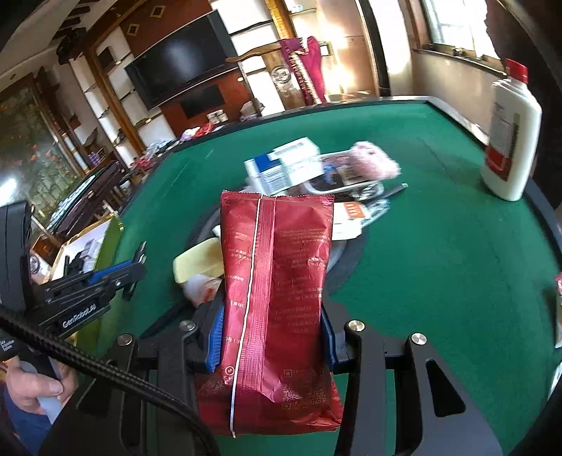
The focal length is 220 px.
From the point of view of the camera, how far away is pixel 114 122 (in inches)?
79.82

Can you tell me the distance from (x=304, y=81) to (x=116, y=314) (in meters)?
1.221

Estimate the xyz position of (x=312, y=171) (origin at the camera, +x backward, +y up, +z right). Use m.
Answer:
(-0.246, 0.070, 0.050)

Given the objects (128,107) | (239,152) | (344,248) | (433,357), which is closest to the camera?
(433,357)

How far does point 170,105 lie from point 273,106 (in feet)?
3.873

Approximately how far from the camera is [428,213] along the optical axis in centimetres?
21.2

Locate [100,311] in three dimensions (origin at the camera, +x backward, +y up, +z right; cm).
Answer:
(-11.6, -6.0, -12.6)

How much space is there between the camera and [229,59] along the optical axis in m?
0.839

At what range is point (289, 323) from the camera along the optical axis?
0.091 m

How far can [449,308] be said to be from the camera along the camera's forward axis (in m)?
0.138

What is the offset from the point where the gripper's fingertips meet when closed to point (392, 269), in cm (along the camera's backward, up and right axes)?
(-6.0, -0.2, 12.1)

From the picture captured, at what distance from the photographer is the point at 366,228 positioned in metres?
0.232

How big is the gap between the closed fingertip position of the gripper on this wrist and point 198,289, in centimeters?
11.4

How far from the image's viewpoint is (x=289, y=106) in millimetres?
1031

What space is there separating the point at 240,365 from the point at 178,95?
2.560 metres

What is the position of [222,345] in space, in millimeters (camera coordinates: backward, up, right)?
(-83, -50, -21)

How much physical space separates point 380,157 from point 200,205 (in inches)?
12.05

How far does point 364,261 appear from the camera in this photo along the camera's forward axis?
0.680 feet

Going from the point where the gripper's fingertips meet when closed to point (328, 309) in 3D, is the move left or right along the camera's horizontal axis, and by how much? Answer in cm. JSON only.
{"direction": "right", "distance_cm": 2.5}

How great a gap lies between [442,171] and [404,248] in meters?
0.170

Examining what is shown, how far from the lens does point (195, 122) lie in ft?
7.028

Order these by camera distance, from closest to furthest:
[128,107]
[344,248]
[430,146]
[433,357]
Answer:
[433,357], [344,248], [430,146], [128,107]

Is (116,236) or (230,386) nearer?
(230,386)

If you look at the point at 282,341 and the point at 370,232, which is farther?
the point at 370,232

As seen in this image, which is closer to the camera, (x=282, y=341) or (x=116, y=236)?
(x=282, y=341)

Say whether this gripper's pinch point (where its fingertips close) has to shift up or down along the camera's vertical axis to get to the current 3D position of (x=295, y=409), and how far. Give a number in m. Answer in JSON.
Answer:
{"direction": "down", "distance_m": 0.041}

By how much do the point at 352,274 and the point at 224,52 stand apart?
2.155 m
